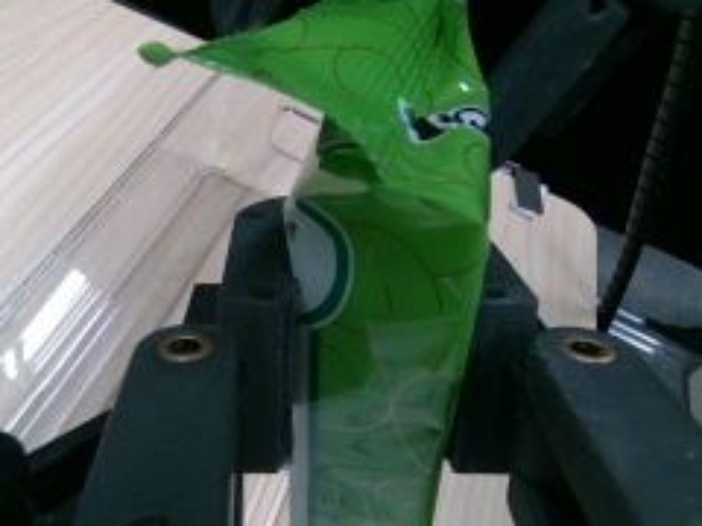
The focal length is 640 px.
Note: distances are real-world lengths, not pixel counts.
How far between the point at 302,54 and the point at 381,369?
0.04m

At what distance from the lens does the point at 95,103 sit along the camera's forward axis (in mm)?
411

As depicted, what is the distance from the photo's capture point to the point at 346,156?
7.0cm

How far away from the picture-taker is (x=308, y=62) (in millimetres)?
67

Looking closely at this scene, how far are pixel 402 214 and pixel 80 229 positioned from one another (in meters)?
0.30

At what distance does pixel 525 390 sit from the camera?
0.262ft

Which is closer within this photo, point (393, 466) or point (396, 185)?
point (396, 185)

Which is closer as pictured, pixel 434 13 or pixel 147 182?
pixel 434 13

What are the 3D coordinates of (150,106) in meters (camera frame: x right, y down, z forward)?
(-0.139, -0.109, 0.428)

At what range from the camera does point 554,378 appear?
0.07 meters

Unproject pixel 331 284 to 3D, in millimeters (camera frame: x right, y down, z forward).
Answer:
(-2, 3, 77)

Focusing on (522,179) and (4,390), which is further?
(522,179)

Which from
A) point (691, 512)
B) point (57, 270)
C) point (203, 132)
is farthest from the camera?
point (203, 132)

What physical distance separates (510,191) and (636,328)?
0.99 metres

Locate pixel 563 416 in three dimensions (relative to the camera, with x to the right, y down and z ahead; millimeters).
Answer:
(22, 16, 69)

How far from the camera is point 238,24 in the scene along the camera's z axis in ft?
0.35

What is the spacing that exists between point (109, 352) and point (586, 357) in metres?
0.27

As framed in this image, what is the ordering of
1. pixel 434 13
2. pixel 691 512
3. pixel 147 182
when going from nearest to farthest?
pixel 691 512, pixel 434 13, pixel 147 182

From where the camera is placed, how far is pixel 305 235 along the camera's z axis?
7.5 centimetres

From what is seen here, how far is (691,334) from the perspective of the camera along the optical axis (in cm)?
138.2

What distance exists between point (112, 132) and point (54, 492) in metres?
0.37

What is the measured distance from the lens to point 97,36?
45.9 cm
